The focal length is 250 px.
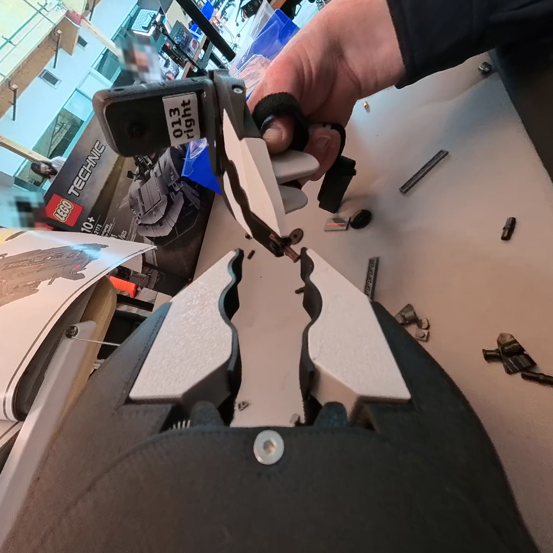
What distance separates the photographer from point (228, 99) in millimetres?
153

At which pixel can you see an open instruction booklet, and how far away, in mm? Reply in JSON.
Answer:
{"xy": [41, 284], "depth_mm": 244}

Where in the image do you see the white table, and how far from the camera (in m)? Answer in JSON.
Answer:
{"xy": [438, 269], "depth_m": 0.201}

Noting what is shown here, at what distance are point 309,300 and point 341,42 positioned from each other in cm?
20.6

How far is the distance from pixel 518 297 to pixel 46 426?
37.8 centimetres

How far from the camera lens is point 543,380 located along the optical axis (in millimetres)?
139

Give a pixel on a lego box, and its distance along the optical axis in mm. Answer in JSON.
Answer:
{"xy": [130, 211], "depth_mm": 450}

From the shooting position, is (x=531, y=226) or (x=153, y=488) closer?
(x=153, y=488)

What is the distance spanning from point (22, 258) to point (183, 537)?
364mm

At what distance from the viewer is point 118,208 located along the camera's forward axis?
0.44m

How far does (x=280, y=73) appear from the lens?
0.17 m

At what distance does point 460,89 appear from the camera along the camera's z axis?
0.25 metres

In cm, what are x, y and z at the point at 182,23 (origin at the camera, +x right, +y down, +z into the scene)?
(-94.6, -253.6, 245.2)

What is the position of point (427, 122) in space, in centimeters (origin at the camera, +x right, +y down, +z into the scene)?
(15.7, -16.0, 26.0)

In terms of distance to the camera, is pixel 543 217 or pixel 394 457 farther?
pixel 543 217

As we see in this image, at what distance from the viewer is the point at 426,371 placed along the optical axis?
69mm

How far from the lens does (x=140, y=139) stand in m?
0.20

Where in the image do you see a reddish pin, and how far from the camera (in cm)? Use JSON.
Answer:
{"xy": [287, 251], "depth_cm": 14.5}

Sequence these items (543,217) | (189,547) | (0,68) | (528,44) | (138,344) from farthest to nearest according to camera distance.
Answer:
(0,68), (528,44), (543,217), (138,344), (189,547)

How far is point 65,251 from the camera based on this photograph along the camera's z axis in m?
0.29

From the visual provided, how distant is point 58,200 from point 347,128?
1.469 feet

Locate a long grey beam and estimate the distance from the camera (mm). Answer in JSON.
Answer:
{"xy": [424, 175], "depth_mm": 239}
